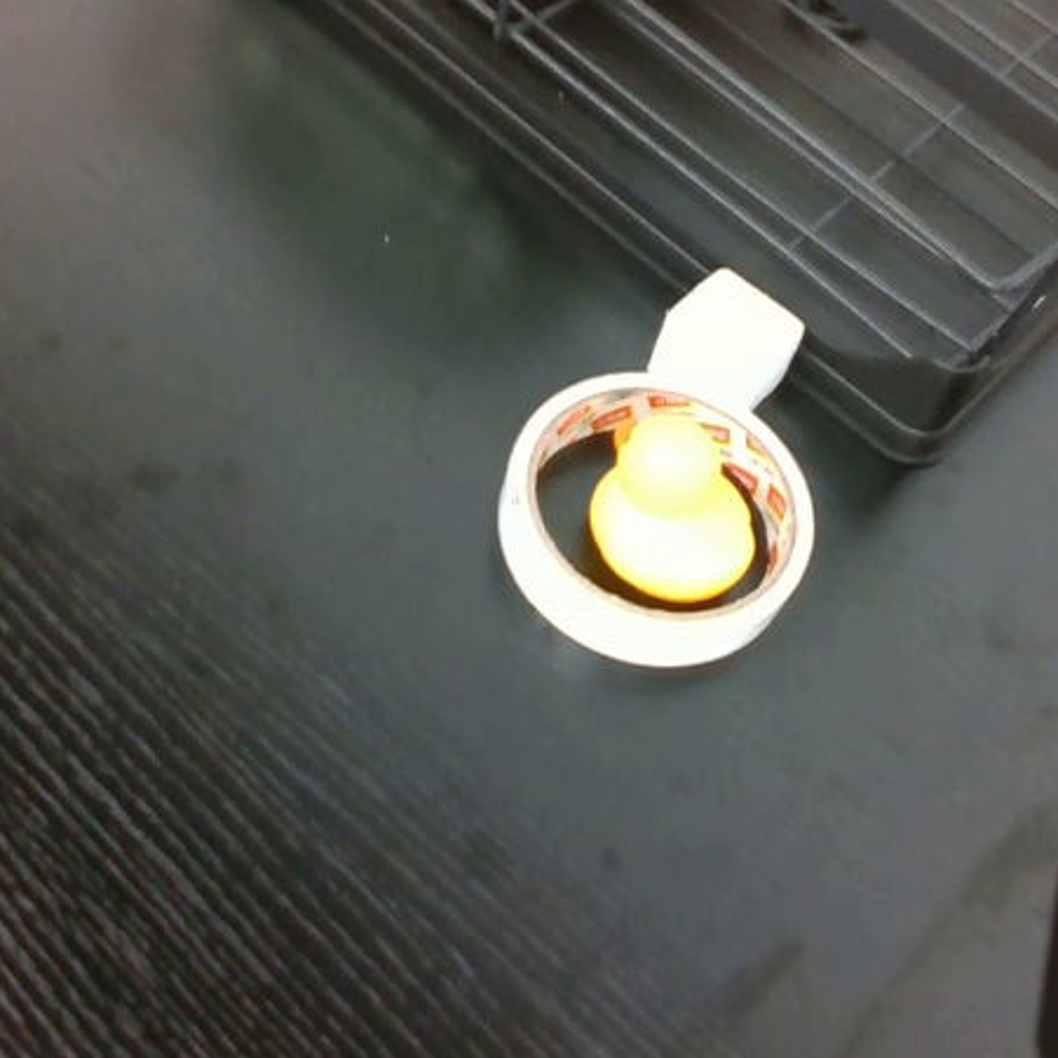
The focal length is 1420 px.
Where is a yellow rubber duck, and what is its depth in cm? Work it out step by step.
Pixel: (672, 529)
Edge pixels: (626, 438), (710, 598)
Span in pixels = √((710 − 626)² + (598 − 438)²) = 181 px
Actual span ≈ 5.3 cm
Distance from the camera = focal length × actual span ÷ span in pixels = 1420 × 5.3 ÷ 181 = 41.6 cm
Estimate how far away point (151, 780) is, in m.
0.361
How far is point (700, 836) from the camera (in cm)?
38.9
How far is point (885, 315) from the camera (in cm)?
46.9
